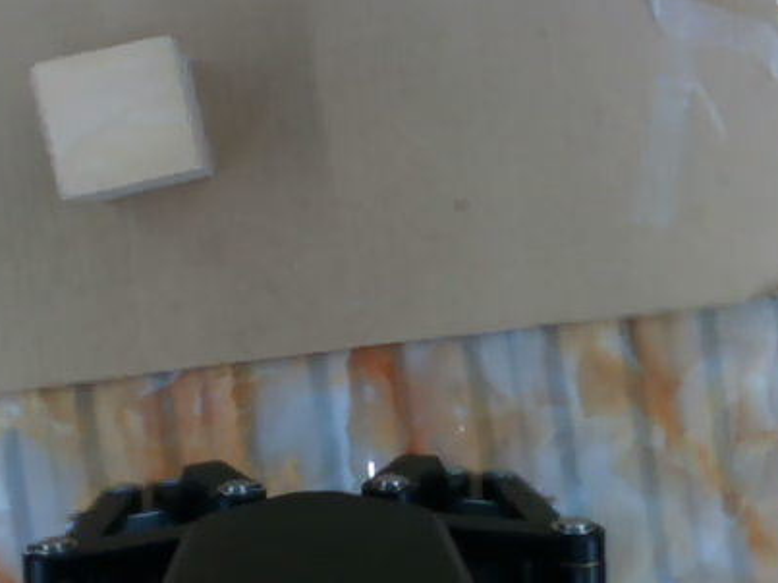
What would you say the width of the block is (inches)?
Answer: 2.6 inches
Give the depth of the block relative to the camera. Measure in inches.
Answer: 14.8 inches
